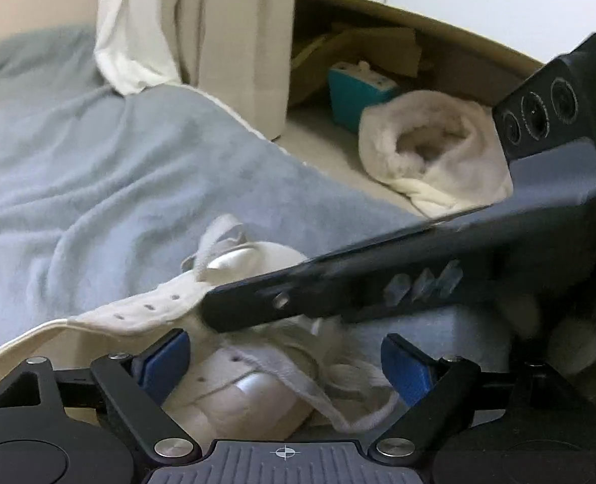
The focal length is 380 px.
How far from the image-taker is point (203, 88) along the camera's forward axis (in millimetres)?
537

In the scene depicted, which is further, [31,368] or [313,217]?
[313,217]

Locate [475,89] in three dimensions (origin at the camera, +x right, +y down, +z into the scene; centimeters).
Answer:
(40.2, -34.4, 73.7)

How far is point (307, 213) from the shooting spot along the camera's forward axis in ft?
1.192

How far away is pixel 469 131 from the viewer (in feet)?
1.845

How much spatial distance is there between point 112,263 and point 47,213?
0.265ft

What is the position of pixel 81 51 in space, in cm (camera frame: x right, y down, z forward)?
(-36.7, -33.3, 51.4)

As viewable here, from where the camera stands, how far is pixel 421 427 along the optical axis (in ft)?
0.215

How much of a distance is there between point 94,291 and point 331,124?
690mm

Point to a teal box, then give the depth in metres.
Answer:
(354, 91), 0.733 metres

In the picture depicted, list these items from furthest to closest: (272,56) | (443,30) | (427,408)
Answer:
(272,56) → (443,30) → (427,408)

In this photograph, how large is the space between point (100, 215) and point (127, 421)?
0.822 feet

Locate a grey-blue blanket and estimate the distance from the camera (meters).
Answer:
(31, 191), 0.276 meters

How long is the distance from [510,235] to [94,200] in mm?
310

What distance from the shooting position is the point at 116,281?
0.773 ft

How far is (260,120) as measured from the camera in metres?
0.604

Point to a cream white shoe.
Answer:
(233, 398)

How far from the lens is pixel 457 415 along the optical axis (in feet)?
0.235

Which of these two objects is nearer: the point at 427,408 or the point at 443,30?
the point at 427,408

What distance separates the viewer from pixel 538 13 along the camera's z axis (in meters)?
0.311
